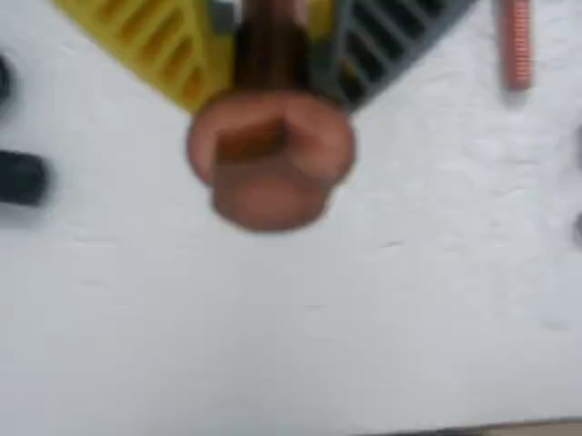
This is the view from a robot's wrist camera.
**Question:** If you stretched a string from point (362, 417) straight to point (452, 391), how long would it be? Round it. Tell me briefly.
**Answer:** Looks like 6 cm.

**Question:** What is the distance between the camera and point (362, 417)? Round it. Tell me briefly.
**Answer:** It's about 28 cm away.

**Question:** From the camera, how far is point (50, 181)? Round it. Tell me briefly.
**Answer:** Close to 29 cm.

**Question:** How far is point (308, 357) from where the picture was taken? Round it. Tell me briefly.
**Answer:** About 28 cm.

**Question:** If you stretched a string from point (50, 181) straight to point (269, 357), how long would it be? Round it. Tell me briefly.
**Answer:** Straight line: 19 cm.

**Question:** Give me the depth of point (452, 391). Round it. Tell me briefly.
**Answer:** Maybe 28 cm.

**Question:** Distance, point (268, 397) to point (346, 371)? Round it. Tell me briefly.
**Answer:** Looks like 5 cm.

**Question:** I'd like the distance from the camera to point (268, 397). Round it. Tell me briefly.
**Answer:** Somewhere near 28 cm.

